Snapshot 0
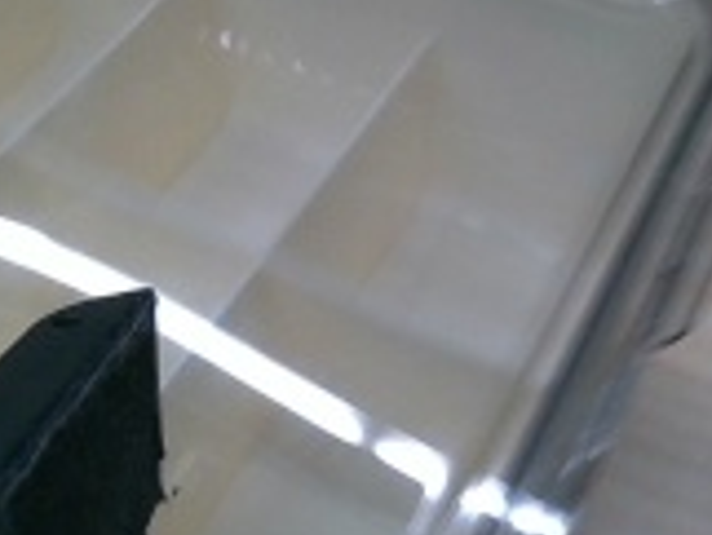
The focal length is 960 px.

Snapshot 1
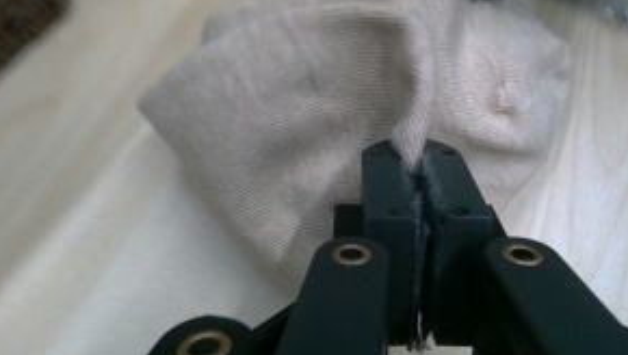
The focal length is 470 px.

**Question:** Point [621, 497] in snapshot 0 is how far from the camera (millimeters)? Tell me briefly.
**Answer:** Approximately 194 mm.

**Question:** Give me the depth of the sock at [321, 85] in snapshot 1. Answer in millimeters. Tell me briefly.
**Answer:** 94 mm.

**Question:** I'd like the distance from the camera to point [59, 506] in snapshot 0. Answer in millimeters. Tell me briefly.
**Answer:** 74 mm, roughly.

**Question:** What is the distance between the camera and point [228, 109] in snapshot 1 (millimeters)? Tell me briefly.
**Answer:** Maybe 96 mm.

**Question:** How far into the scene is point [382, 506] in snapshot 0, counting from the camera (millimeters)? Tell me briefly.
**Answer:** 193 mm, roughly.

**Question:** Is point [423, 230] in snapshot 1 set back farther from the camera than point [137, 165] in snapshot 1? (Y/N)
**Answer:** N

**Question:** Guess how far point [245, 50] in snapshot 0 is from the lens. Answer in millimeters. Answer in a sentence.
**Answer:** It's about 248 mm away.

